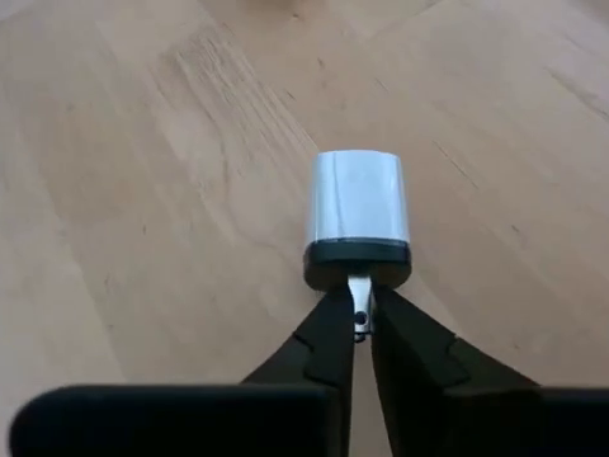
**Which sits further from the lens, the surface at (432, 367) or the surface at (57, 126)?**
surface at (57, 126)

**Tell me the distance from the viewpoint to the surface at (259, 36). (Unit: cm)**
18.3

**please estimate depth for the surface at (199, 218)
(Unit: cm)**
14.7

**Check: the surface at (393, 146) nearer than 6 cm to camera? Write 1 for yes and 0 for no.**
0

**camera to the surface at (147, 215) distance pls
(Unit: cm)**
15.0

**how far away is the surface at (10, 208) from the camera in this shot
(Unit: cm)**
15.7

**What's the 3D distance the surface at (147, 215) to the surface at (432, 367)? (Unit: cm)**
11.8

